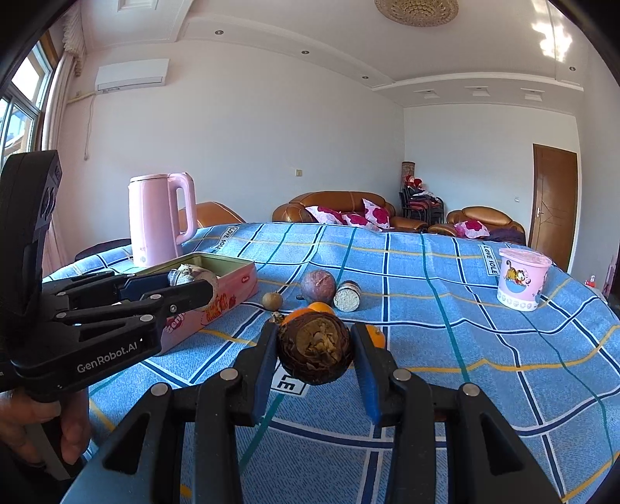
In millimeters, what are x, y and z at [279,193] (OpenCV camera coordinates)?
(-396, -889, 2761)

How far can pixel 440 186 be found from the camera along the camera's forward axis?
12.201 feet

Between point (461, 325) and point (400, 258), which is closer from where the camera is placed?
point (461, 325)

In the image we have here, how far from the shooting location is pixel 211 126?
2028 millimetres

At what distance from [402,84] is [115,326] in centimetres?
436.9

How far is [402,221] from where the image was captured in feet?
10.992

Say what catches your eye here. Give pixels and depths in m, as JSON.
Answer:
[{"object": "small brown fruit", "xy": [272, 300], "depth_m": 0.295}, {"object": "box", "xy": [232, 283], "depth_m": 0.299}, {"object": "dark round brown fruit", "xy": [314, 348], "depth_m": 0.099}]

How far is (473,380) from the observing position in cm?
15.7

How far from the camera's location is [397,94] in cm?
324.7

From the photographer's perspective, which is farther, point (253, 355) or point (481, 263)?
point (481, 263)

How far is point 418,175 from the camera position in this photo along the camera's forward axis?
4001 mm

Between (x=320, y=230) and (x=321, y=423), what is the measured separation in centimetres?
44.8

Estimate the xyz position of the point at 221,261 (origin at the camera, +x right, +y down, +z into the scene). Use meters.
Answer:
(-0.155, -0.009, 0.384)

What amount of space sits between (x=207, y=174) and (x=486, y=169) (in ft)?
13.614

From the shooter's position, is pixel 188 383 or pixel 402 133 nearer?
pixel 188 383

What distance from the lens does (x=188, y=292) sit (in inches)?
5.59

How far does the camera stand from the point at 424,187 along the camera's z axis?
3.968m

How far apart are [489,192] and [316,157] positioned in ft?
9.536
